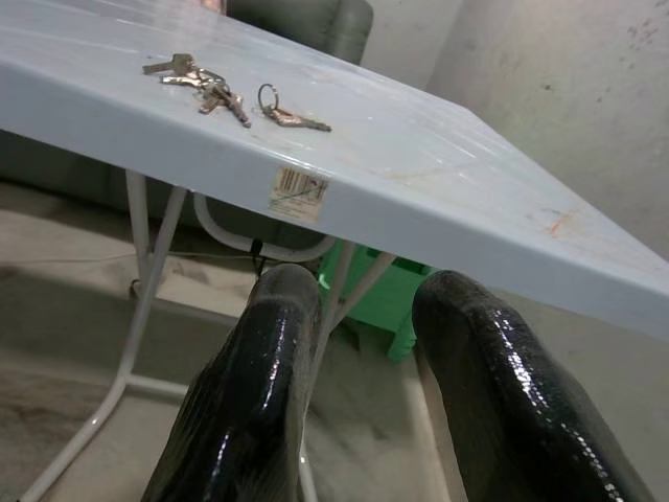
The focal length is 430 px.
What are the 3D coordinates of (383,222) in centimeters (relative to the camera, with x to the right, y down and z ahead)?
(2.8, -1.8, 27.5)

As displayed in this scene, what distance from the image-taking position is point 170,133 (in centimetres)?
24.3

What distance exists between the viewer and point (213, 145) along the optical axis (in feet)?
0.81

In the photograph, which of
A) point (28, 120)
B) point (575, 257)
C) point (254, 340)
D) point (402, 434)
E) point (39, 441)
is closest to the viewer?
point (254, 340)

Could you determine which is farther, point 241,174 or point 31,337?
point 31,337

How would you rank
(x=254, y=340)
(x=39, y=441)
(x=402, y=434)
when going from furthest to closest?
(x=402, y=434), (x=39, y=441), (x=254, y=340)

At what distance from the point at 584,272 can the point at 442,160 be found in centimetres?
16.7

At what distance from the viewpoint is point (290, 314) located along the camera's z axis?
74mm

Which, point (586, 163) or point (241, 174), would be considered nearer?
point (241, 174)

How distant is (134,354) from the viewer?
0.77 m

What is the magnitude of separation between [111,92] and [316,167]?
0.13m

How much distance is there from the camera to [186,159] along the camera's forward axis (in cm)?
24.9

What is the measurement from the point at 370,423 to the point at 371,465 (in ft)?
0.38

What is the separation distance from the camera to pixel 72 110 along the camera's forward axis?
23.4 centimetres

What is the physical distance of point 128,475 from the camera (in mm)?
782

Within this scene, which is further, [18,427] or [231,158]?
[18,427]

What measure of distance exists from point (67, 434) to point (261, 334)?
0.96 m

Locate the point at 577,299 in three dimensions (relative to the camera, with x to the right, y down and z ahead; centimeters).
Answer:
(17.7, 3.7, 31.4)

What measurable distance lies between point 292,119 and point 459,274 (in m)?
0.26

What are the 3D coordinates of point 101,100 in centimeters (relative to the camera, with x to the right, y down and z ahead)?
(-13.4, -8.4, 23.5)

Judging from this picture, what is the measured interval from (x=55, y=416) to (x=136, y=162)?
2.676 feet

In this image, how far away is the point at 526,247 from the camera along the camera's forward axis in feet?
0.97

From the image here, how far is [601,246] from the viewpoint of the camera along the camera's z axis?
0.36 meters
